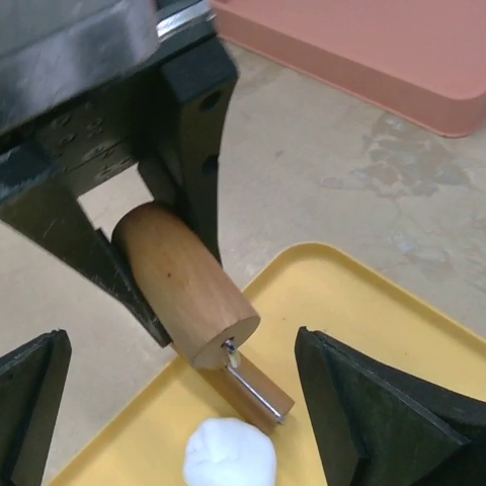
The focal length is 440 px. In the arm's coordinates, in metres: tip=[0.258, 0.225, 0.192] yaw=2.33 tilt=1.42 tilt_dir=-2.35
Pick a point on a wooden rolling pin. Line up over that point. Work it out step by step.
Wooden rolling pin: pixel (208, 316)
Where the gripper would land: (184, 328)
Error right in the image ≈ 0.010 m
Error up in the image ≈ 0.002 m
Image right, in the arm's axes = (cos(yaw), sin(yaw)) = (cos(2.33), sin(2.33)) = (-0.688, 0.725)
Image up, in the arm's axes = (-sin(yaw), cos(yaw)) = (-0.725, -0.688)
Move = error right × image right + error up × image up = 0.010 × (-0.688, 0.725) + 0.002 × (-0.725, -0.688) = (-0.008, 0.006) m
Target = tip + move = (0.258, 0.225) + (-0.008, 0.006) = (0.250, 0.231) m
Length of the move = √((-0.008)² + 0.006²) = 0.010 m
Already lined up (within 0.02 m)? 0.010 < 0.02, so yes
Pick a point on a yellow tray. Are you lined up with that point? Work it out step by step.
Yellow tray: pixel (315, 291)
Where the gripper would land: (184, 328)
Error right in the image ≈ 0.057 m
Error up in the image ≈ 0.101 m
Image right, in the arm's axes = (cos(yaw), sin(yaw)) = (cos(2.33), sin(2.33)) = (-0.688, 0.725)
Image up, in the arm's axes = (-sin(yaw), cos(yaw)) = (-0.725, -0.688)
Move = error right × image right + error up × image up = 0.057 × (-0.688, 0.725) + 0.101 × (-0.725, -0.688) = (-0.112, -0.028) m
Target = tip + move = (0.258, 0.225) + (-0.112, -0.028) = (0.146, 0.197) m
Length of the move = √((-0.112)² + (-0.028)²) = 0.115 m
Lined up (within 0.02 m)? 0.115 ≥ 0.02, so no
